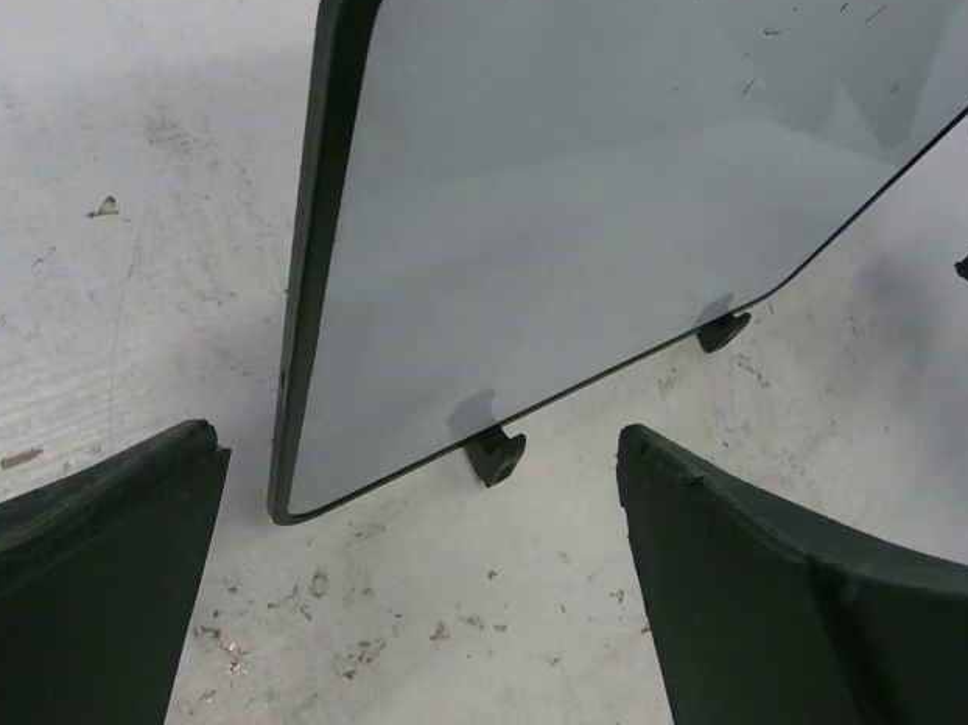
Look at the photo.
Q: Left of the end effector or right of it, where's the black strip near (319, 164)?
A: left
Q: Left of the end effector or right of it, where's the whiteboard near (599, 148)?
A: right
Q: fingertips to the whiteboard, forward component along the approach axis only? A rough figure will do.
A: 43 millimeters
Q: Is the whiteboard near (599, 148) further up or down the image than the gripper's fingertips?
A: up
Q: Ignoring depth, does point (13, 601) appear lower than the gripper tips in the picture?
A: yes
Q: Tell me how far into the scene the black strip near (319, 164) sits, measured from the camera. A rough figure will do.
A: 100 millimeters
